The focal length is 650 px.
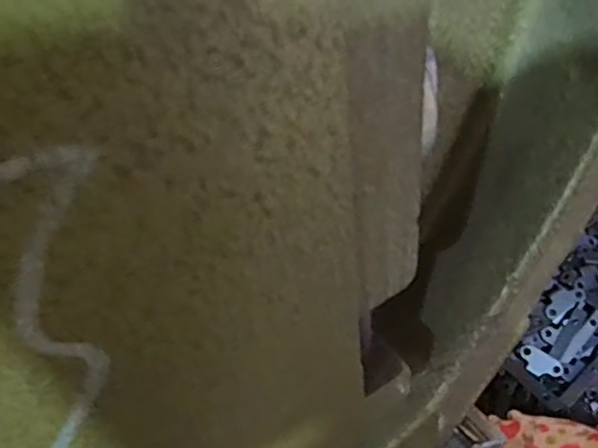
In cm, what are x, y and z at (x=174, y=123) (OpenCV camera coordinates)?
(-1.2, -0.9, 6.9)

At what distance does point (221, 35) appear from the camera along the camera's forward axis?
0.220 feet

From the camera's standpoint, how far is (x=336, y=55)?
7.7 cm

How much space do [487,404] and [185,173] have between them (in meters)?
0.350

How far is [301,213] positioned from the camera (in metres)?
0.088

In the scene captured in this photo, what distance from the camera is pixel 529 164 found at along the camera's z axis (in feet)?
0.456

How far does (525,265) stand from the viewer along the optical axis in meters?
0.140

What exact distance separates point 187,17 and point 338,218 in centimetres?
3.7

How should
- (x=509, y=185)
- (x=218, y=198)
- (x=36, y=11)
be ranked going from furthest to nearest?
(x=509, y=185), (x=218, y=198), (x=36, y=11)

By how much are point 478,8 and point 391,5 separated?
2.17 inches

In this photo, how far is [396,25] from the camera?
0.274 feet

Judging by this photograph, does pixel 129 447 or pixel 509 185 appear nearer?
pixel 129 447

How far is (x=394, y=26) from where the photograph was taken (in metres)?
0.084

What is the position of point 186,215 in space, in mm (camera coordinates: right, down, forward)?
(-12, 0, 76)

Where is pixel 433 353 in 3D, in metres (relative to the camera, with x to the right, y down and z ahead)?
(0.033, 0.032, 0.153)

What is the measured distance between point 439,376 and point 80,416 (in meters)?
0.094

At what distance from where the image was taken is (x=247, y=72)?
0.232 feet

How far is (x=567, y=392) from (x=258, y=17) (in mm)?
371

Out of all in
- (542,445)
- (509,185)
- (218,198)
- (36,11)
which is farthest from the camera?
(542,445)

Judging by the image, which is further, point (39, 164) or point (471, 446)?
point (471, 446)

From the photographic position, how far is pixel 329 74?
7.7 cm

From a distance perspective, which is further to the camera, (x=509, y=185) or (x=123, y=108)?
(x=509, y=185)

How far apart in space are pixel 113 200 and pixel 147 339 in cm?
2.1
